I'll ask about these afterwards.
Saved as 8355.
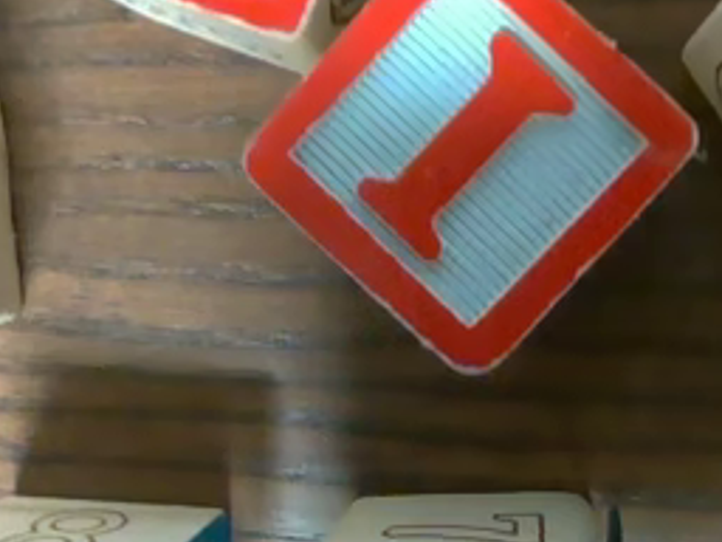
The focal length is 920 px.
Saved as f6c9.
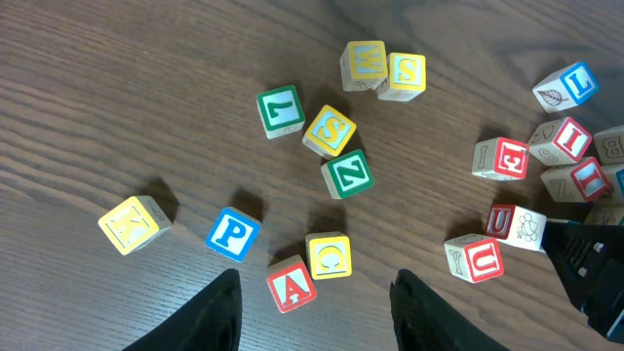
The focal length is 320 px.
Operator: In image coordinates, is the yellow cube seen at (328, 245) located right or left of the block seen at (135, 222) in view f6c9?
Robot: Right
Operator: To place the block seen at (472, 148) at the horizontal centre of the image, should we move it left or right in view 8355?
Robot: Left
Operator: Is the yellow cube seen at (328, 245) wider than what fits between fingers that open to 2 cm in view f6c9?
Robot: Yes
